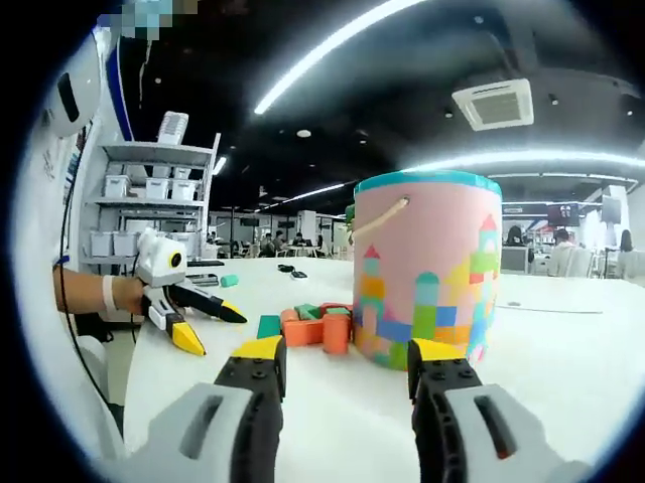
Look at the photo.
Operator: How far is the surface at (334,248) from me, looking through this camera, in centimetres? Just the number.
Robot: 566.2
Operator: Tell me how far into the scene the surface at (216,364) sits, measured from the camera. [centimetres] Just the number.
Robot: 16.8
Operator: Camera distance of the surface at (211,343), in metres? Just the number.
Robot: 0.210
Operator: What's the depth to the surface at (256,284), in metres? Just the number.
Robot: 0.595
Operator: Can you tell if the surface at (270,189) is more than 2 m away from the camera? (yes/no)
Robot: Yes.
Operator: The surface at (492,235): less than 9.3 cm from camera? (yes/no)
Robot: No.
